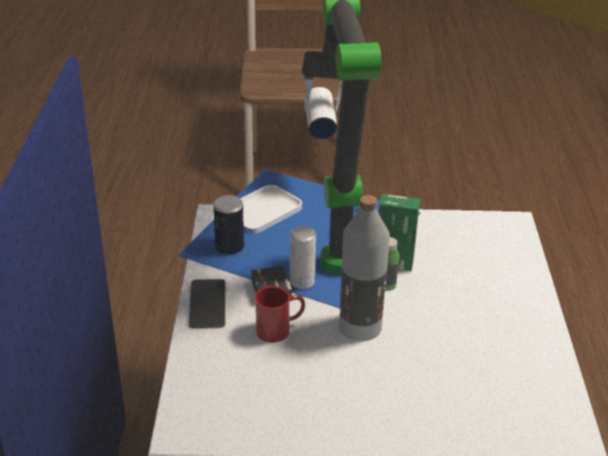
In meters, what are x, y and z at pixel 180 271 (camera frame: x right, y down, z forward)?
(-0.432, 0.151, 3.305)

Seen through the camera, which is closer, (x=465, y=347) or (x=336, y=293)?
(x=465, y=347)

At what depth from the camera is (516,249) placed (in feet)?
7.068

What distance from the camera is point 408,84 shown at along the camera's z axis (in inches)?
177.32

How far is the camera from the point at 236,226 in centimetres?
207.0

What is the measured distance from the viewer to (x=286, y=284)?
1.988 meters

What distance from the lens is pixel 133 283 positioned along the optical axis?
3.245 metres

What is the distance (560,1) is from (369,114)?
1571 millimetres

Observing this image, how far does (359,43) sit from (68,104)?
66.8cm

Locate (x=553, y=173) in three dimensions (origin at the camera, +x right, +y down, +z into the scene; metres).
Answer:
(1.018, -0.223, 3.869)

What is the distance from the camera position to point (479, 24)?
5095mm

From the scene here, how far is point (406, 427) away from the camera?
1.708 meters

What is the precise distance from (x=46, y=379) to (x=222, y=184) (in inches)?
76.39

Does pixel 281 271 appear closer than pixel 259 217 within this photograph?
Yes

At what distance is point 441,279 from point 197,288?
52.7 cm

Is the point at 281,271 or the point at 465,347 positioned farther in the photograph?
the point at 281,271

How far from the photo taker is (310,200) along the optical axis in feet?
7.539

